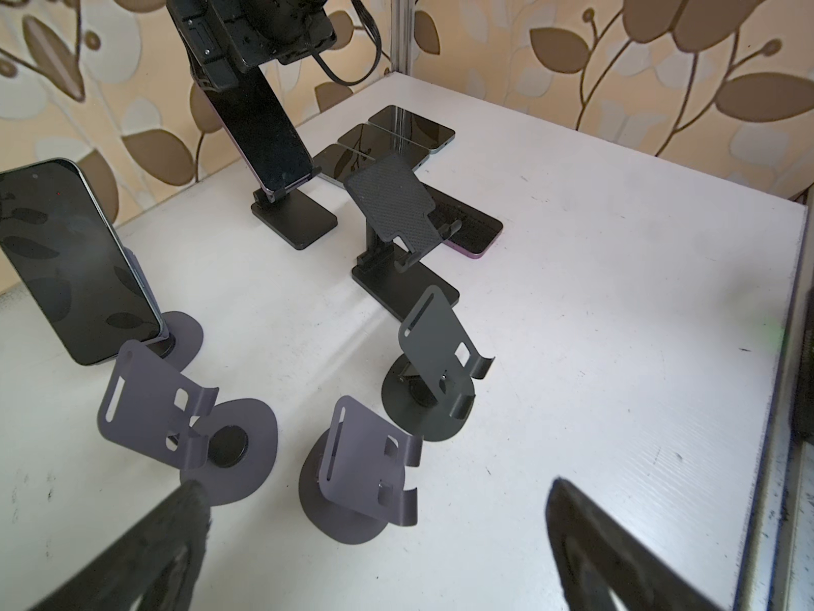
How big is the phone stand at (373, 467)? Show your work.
Physical size: about 9.4 cm
Opposite edges: (334, 539), (395, 428)
Size in the image = sqrt((395 - 334)^2 + (539 - 428)^2) = 127 px
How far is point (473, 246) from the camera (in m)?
0.42
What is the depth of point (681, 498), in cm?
26.4
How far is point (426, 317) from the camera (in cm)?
25.0
